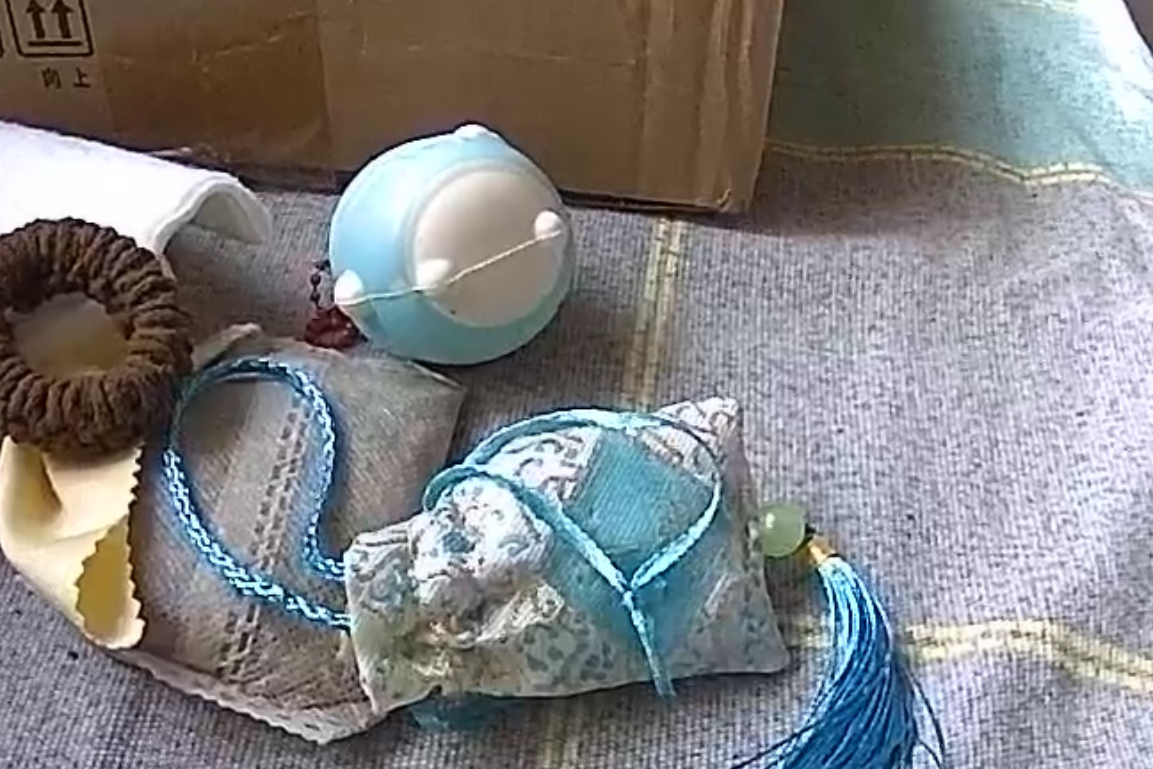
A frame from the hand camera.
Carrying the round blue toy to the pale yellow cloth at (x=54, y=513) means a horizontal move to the left in the frame.
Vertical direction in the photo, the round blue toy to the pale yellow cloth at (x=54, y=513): down.
